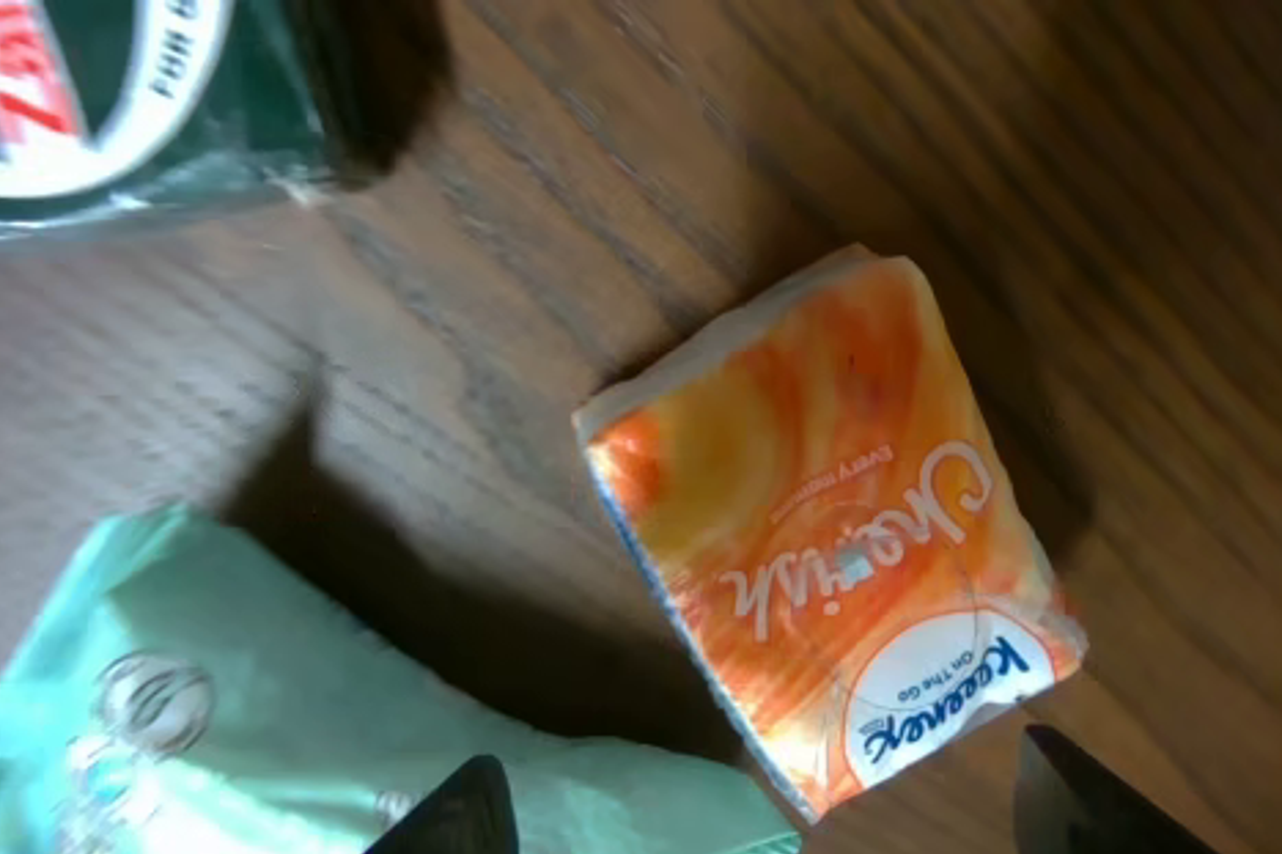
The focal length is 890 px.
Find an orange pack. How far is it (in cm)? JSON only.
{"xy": [791, 457], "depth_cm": 12.3}
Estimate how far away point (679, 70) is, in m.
0.130
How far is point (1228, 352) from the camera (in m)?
0.157
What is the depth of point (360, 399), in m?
0.138
